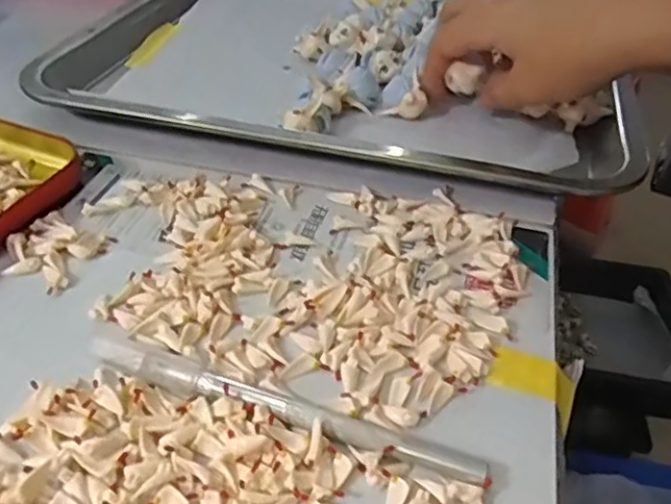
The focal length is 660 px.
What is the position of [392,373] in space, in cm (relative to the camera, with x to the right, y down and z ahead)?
(2.1, 4.5, 24.8)

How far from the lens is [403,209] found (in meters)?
0.330

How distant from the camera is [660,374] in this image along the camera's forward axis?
1.067m

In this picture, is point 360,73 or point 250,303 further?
point 360,73

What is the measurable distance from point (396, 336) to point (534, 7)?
171 mm

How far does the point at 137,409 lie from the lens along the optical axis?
229mm

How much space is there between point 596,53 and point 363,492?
0.214 m

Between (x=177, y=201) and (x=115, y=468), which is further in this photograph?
(x=177, y=201)

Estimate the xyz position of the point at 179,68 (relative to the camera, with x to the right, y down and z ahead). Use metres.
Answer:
(-0.104, -0.122, 0.444)

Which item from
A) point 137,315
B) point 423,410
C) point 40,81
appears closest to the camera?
point 423,410

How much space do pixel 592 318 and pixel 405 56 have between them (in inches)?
35.56

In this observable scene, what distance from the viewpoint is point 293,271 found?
0.295 m

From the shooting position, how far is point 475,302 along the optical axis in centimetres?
27.9

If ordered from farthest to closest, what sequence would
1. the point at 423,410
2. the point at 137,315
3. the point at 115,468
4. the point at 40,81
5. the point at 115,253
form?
the point at 40,81 → the point at 115,253 → the point at 137,315 → the point at 423,410 → the point at 115,468

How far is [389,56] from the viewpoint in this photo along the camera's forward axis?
417mm

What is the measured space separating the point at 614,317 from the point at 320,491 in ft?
3.638

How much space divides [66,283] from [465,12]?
0.240 meters

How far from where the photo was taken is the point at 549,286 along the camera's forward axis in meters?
0.291

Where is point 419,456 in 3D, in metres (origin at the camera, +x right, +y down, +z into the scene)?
(0.028, 0.067, 0.216)

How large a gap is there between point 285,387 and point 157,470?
0.053 metres

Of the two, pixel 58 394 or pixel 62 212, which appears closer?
pixel 58 394

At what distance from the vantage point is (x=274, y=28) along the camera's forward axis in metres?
0.490

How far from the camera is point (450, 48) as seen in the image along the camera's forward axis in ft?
1.177
